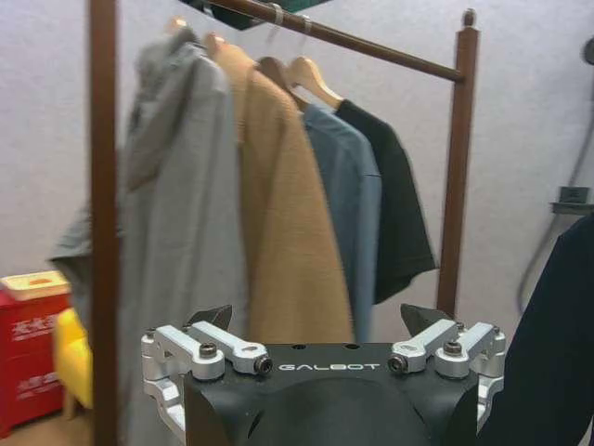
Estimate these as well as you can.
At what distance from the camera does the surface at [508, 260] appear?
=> approximately 1.43 meters
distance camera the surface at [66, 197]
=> approximately 1.55 meters
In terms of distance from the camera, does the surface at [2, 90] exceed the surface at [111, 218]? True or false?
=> true
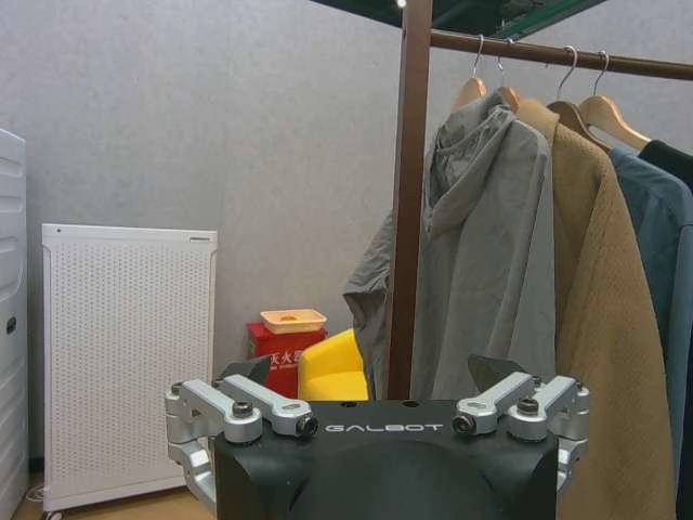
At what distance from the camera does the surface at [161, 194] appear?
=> approximately 1.88 meters
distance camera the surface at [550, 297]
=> approximately 0.46 meters
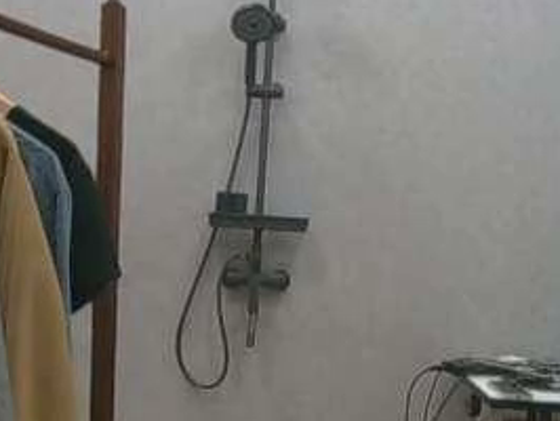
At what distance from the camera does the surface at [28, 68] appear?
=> approximately 2.41 meters
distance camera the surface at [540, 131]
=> approximately 2.40 meters
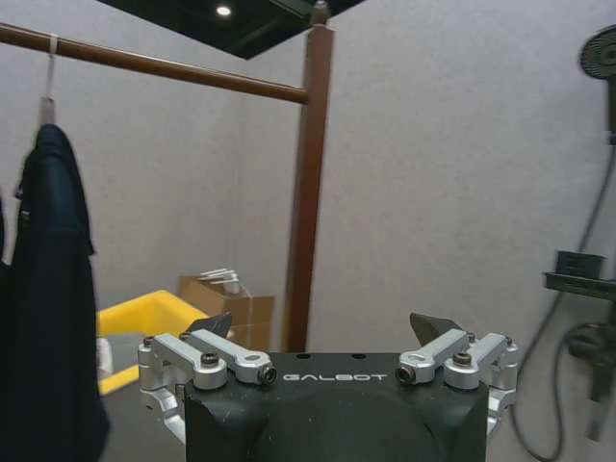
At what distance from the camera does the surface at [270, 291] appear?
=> approximately 1.50 meters
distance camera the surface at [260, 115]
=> approximately 1.58 meters
